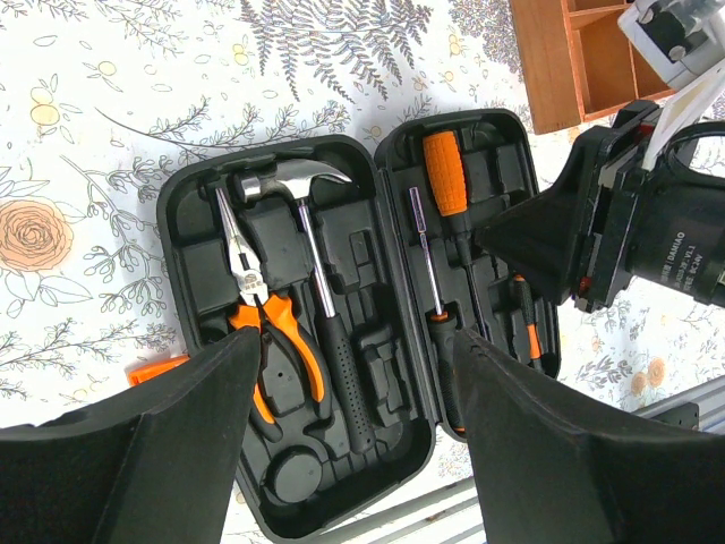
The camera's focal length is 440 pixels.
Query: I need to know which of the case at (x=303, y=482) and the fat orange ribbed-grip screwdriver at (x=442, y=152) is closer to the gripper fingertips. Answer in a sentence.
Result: The case sits closer.
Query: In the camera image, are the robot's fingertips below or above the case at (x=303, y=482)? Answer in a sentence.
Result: In the camera image, the robot's fingertips are above the case at (x=303, y=482).
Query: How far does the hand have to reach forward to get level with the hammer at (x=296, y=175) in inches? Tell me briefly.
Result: Still 5.8 in.
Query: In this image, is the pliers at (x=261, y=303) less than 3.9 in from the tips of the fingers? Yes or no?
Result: No.
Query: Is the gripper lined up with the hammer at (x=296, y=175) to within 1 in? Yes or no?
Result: No.
